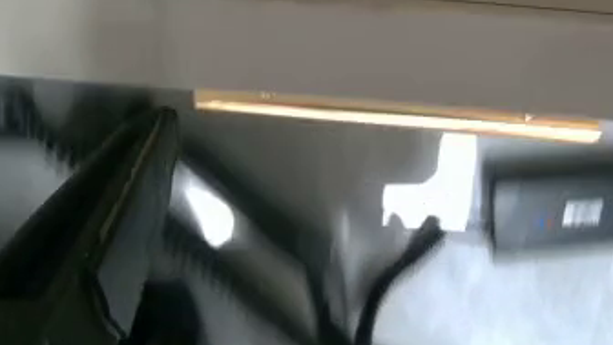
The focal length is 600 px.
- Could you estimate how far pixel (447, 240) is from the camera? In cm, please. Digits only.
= 75.4
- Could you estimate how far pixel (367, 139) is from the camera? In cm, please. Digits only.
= 70.6
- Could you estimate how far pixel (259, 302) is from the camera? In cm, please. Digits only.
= 49.3
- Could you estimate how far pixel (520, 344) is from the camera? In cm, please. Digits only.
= 80.8
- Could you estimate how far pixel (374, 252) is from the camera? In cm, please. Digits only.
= 77.1
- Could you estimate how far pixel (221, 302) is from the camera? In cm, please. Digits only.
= 49.2
